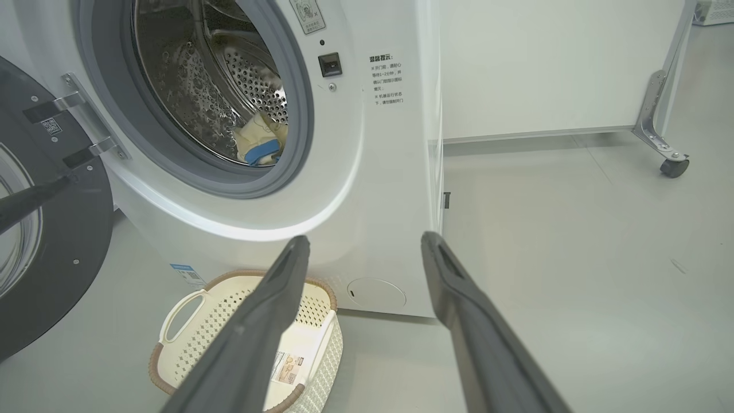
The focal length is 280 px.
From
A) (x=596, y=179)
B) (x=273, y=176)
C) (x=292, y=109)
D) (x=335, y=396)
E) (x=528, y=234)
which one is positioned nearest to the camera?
(x=292, y=109)

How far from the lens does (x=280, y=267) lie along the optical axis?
0.292 ft

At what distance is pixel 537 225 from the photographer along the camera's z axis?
68.6 centimetres

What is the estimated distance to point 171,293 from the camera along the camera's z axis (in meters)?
0.73

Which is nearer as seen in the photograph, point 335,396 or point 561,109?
point 335,396

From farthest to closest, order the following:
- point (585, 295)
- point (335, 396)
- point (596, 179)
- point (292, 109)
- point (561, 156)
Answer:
point (561, 156) > point (596, 179) > point (585, 295) > point (335, 396) > point (292, 109)

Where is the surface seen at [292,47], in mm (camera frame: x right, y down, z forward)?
(-78, -166, 296)

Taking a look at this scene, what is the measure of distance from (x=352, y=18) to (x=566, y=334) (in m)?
0.58

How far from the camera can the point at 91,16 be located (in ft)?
1.07

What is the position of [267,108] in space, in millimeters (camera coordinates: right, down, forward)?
(-220, -213, 626)

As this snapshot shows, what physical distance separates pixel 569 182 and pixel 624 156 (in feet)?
0.72

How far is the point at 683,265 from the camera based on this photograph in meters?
0.53

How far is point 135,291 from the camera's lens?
762mm

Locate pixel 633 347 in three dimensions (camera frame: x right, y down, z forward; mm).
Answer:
(436, 234, 442)

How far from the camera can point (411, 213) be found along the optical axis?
1.220 ft

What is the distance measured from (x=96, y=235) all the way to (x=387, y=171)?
0.48 m

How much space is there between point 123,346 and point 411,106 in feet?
2.71

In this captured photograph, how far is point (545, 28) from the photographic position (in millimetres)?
709

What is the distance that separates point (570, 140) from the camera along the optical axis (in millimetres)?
936

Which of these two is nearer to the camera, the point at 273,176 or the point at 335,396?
the point at 273,176

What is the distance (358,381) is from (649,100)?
3.456 ft

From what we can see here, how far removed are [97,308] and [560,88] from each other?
56.18 inches

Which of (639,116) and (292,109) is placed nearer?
(292,109)
